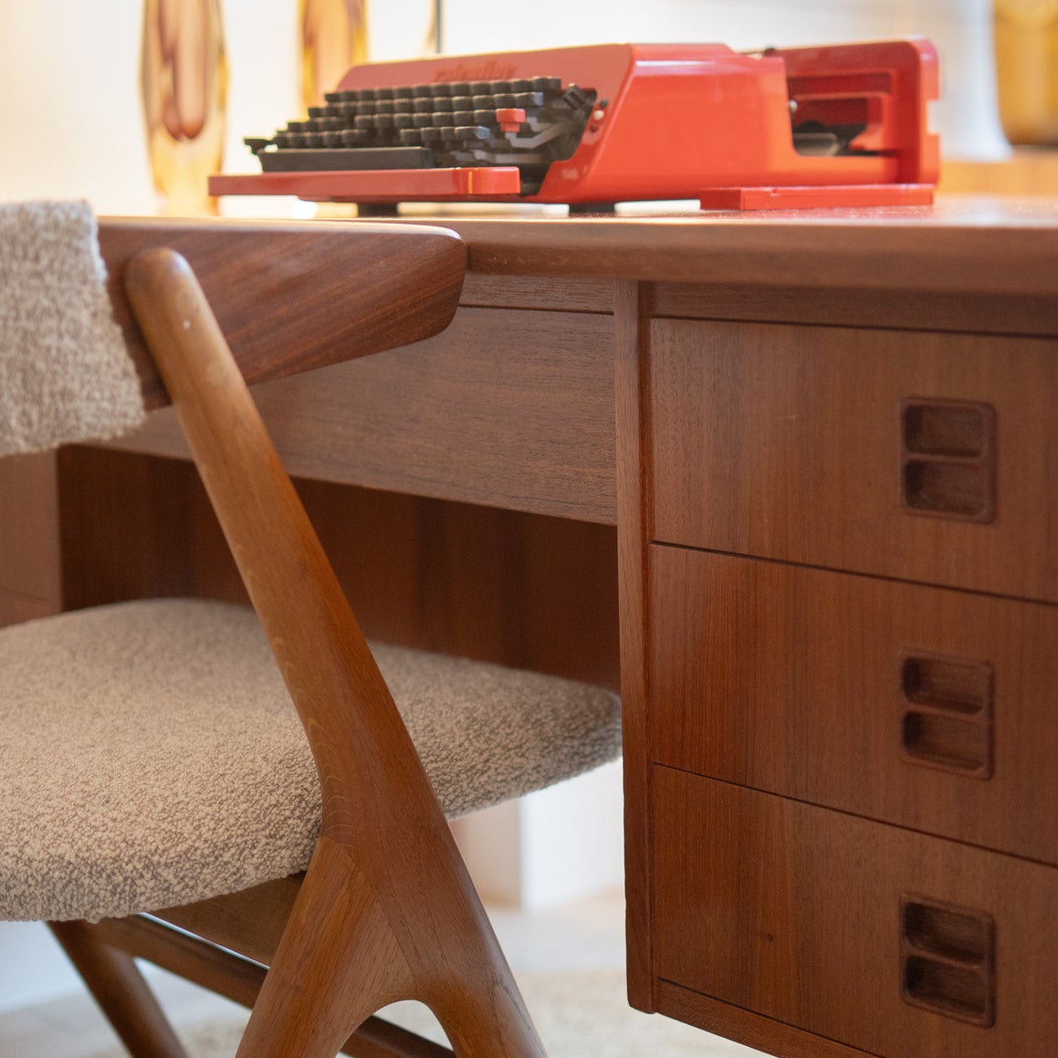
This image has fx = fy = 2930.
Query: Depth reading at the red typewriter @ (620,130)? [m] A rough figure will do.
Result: 1.7 metres
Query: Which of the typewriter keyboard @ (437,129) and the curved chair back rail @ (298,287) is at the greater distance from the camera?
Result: The typewriter keyboard
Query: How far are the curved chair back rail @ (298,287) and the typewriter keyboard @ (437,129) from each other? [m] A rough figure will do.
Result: 0.3 metres
